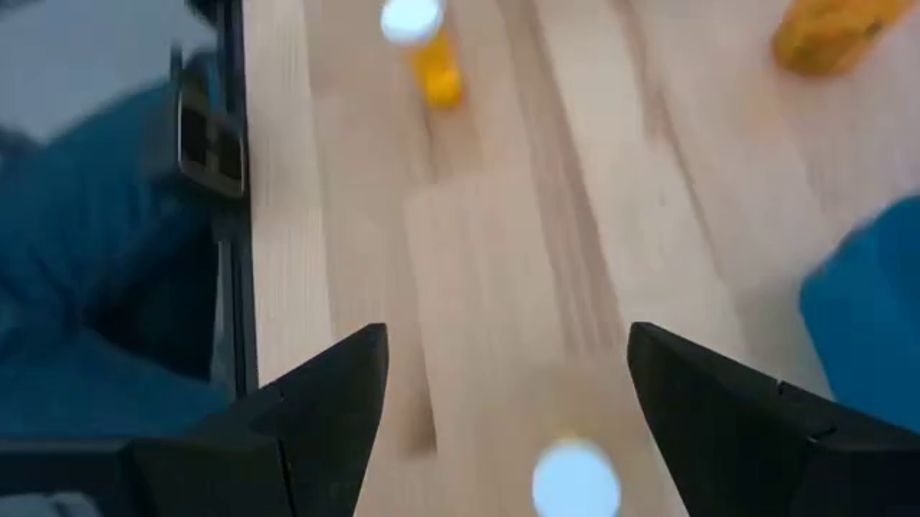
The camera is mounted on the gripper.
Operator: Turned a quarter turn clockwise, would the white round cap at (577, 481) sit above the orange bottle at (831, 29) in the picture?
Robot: Yes
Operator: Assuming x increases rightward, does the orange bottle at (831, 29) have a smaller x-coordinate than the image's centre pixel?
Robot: No
